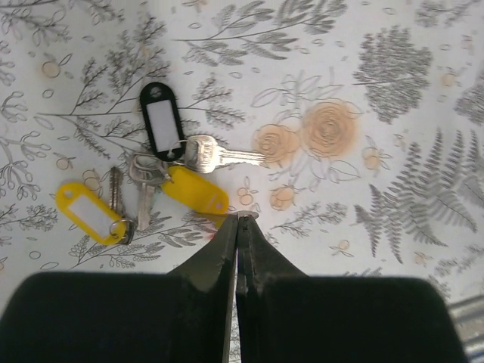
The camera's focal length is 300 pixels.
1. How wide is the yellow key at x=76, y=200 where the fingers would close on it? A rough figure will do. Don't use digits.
Twenty-two millimetres
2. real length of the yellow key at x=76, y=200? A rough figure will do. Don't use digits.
Forty-nine millimetres
